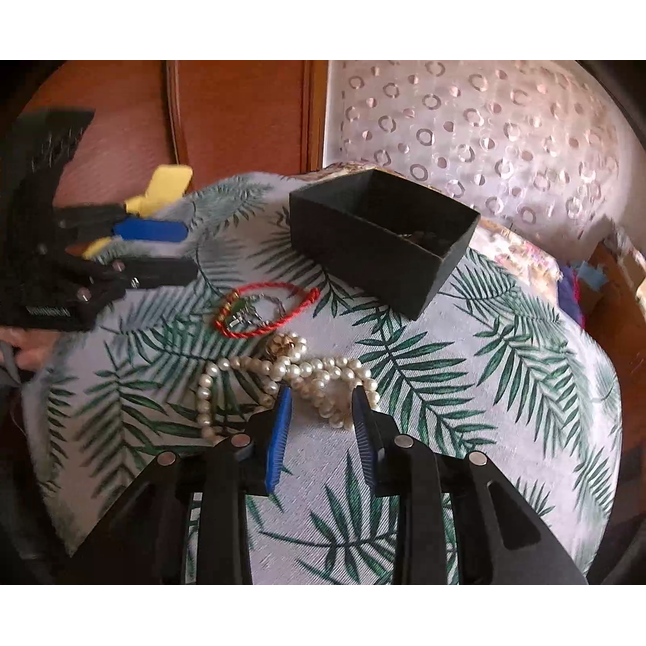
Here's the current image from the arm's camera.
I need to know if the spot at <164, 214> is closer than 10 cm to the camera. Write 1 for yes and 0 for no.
0
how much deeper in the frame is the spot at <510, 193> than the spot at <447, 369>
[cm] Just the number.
106.6
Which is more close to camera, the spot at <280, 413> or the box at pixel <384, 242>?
spot at <280, 413>
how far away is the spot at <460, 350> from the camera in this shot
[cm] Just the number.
15.6
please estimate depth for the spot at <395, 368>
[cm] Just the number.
14.8
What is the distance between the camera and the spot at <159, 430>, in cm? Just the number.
11.5
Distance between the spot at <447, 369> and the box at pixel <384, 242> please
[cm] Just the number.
9.1
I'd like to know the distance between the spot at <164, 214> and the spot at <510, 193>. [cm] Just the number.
205.0
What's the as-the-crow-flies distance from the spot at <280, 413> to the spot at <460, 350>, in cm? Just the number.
13.1
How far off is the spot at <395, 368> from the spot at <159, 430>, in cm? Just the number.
14.9
